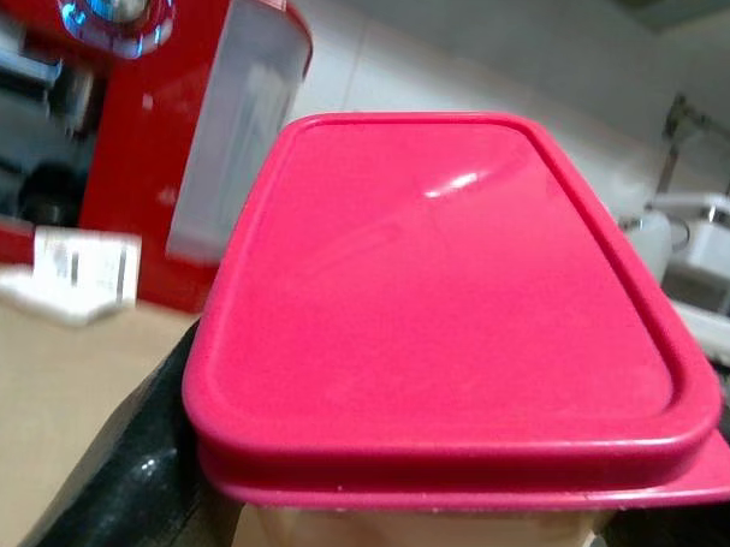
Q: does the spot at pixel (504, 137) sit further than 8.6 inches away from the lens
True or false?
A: false
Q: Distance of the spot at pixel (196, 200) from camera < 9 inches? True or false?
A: false
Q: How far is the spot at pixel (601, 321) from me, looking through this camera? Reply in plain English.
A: Around 2.4 inches.
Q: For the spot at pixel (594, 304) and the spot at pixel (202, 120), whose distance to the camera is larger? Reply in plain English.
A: The spot at pixel (202, 120), I'd say.
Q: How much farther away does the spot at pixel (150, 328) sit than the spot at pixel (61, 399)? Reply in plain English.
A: That's about 5.0 inches.
